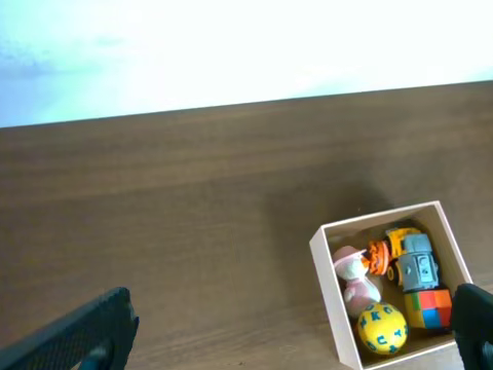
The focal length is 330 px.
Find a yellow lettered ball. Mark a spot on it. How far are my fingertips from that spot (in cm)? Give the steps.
Where the fingertips would meet: pixel (293, 303), depth: about 9.5 cm
Yellow lettered ball: pixel (381, 322), depth: about 43.1 cm
Ahead = object depth - fingertip depth = 43.1 - 9.5 = 33.6 cm
Right of the fingertips: about 11.1 cm
Down from the fingertips: about 14.3 cm
Distance = sqrt(ahead^2 + right^2 + down^2) = sqrt(33.6^2 + 11.1^2 + 14.3^2) = 38.2 cm
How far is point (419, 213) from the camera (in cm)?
52.6
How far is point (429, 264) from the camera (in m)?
0.491
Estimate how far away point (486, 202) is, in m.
0.623
